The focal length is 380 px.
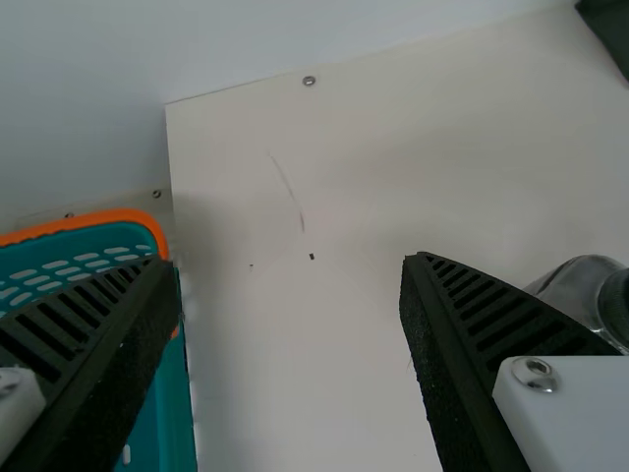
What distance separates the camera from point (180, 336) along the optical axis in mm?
334

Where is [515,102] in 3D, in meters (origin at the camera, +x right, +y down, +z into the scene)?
(0.212, -0.134, 0.400)

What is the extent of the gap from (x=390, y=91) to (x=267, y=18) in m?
0.149

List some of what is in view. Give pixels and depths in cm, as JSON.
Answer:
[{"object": "bottle", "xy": [579, 291], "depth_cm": 19.2}]

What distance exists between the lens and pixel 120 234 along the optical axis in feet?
1.193

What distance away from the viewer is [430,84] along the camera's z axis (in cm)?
41.9

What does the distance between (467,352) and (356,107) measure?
0.375 m

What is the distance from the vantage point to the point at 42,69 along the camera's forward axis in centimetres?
37.4

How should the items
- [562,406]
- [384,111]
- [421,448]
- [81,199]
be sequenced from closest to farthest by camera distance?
[562,406], [421,448], [384,111], [81,199]

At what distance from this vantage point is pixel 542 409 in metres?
0.060

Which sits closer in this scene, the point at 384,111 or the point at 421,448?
the point at 421,448

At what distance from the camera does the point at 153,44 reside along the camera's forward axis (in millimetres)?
377

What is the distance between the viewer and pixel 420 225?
0.363 metres

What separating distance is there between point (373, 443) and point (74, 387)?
28.7 centimetres

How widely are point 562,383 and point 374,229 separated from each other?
30.3 centimetres

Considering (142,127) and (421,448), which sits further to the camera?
(142,127)

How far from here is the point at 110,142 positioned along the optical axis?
0.478 metres

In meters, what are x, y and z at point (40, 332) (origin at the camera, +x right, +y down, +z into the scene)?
(-0.059, 0.022, 0.082)
